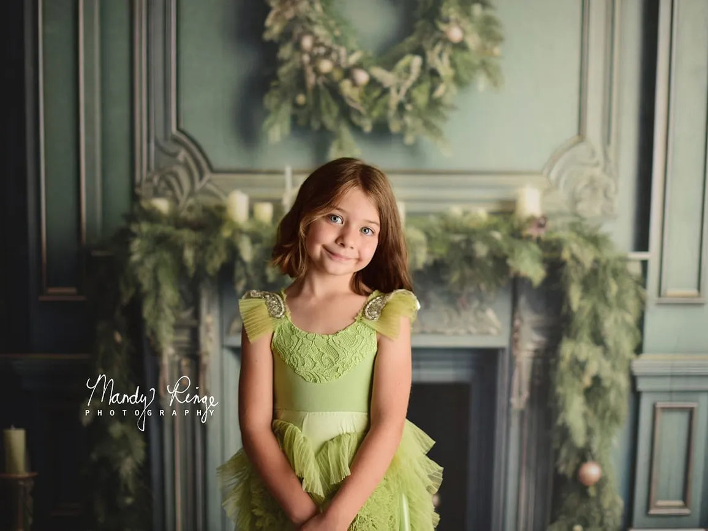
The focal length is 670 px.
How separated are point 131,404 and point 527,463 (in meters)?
1.37

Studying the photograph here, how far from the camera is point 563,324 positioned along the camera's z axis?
2.29 meters

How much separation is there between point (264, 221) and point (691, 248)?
147 centimetres

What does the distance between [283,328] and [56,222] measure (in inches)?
51.0

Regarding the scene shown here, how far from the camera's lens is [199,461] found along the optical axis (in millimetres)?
2305

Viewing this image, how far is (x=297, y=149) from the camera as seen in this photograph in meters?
2.29

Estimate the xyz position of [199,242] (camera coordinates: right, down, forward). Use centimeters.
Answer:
(-50, -7, 216)

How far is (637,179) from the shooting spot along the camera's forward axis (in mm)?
2341

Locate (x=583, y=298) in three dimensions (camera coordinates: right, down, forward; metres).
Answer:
(0.76, 0.11, 2.23)

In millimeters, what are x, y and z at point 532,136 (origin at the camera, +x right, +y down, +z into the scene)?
(616, -446, 2330)

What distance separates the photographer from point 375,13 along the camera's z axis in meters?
2.28

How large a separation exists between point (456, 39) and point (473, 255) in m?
0.72

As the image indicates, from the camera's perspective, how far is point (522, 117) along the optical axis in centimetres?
232

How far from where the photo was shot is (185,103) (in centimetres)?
228

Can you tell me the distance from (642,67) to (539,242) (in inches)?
28.2

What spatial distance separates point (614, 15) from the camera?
2.30 m

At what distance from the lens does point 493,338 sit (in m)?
2.31

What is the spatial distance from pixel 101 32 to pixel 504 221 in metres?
1.49
